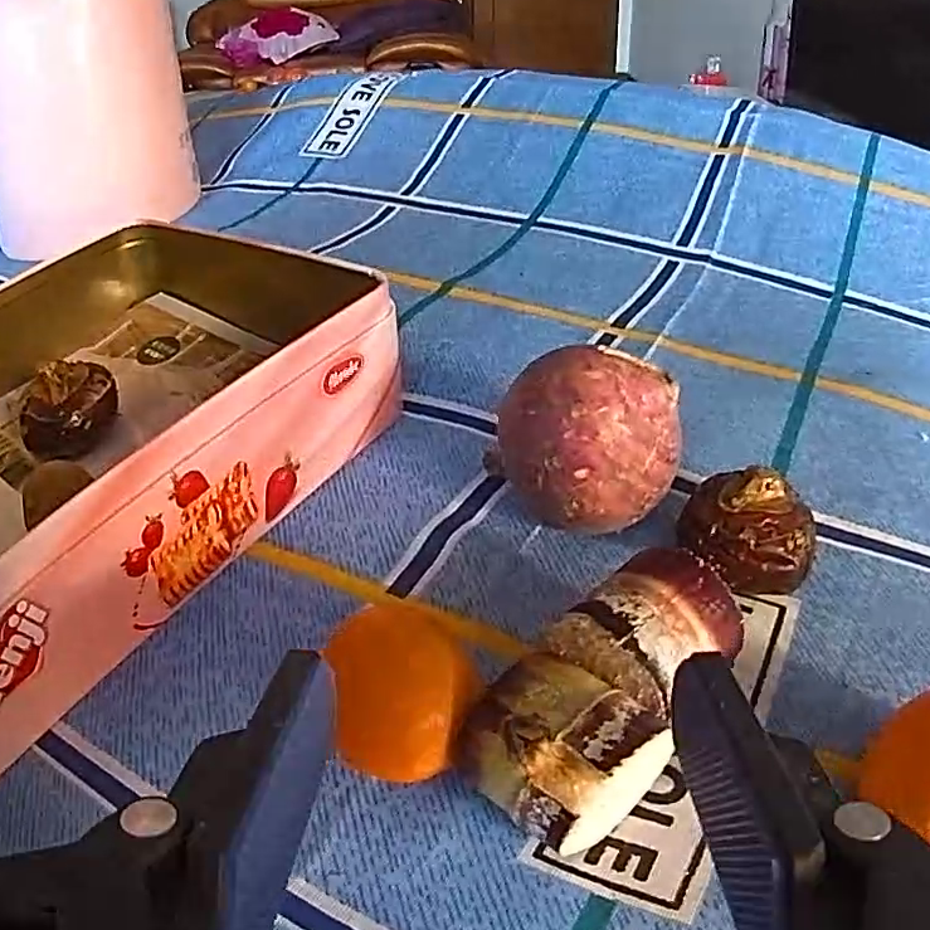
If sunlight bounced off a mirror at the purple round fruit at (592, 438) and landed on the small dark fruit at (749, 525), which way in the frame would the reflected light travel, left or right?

Right.

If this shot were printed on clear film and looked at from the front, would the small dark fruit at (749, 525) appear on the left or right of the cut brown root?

Right.

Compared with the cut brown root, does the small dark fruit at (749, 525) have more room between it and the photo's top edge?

No.

